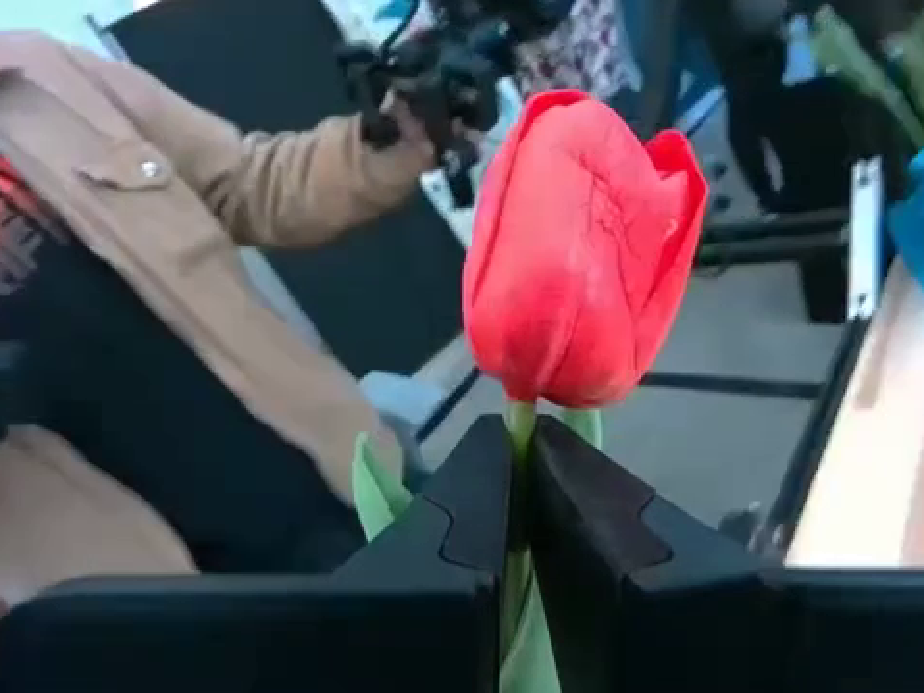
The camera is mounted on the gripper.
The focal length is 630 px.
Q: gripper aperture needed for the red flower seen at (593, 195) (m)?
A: Roughly 0.032 m.
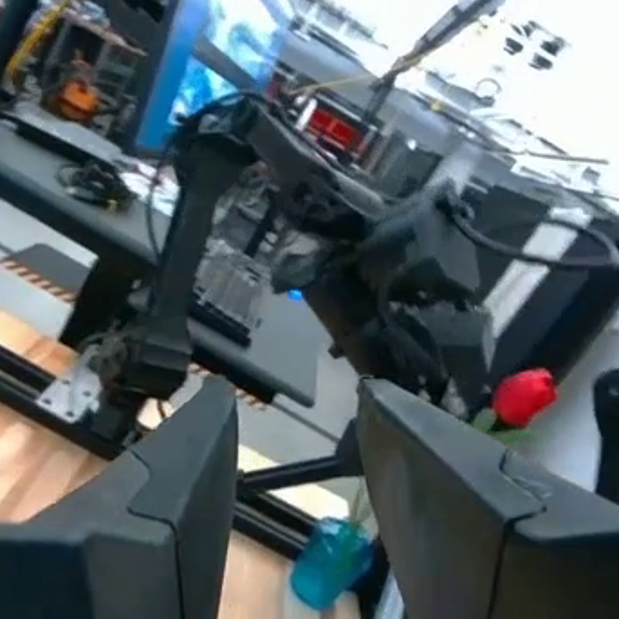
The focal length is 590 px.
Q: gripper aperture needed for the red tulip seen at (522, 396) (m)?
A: Roughly 0.032 m.
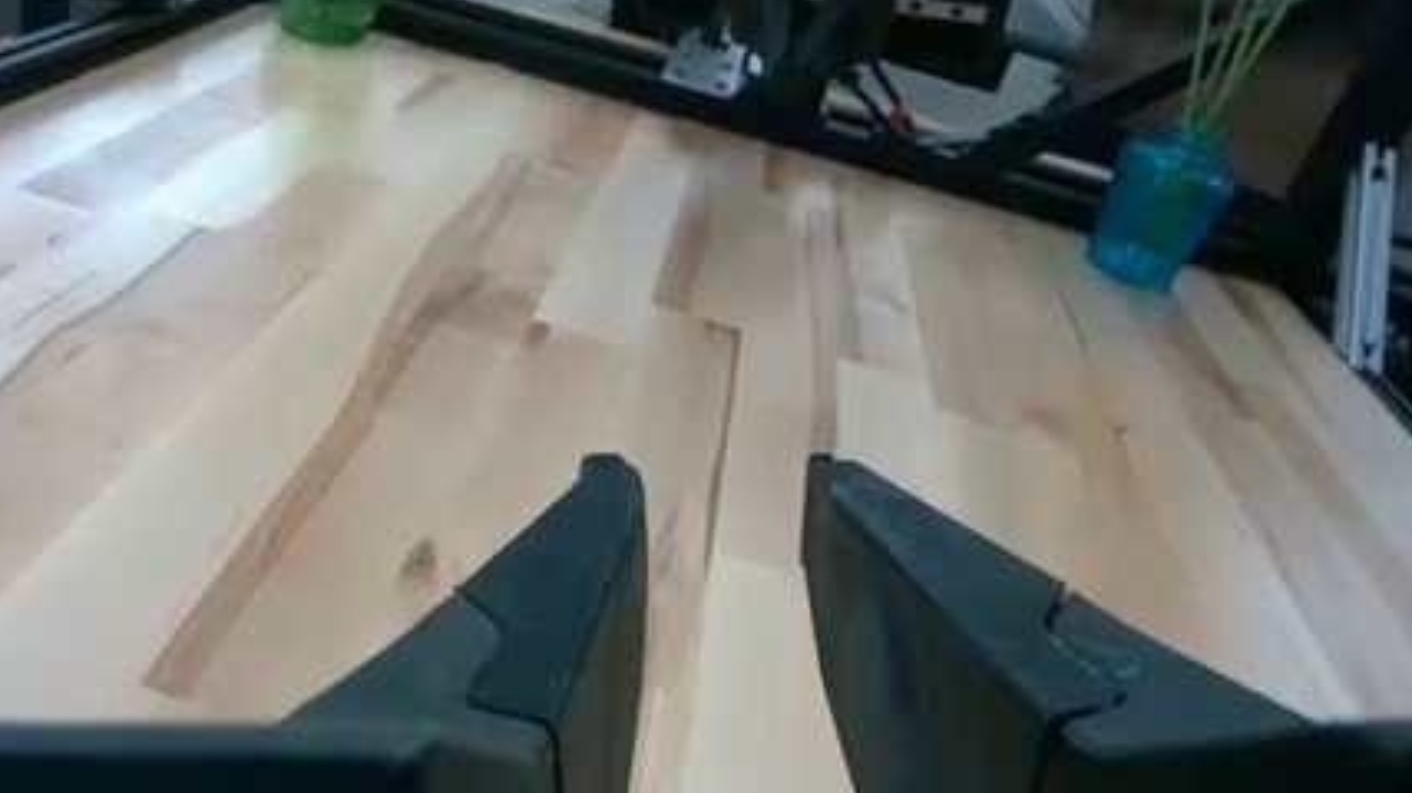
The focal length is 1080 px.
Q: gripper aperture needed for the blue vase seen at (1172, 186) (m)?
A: Roughly 0.060 m.
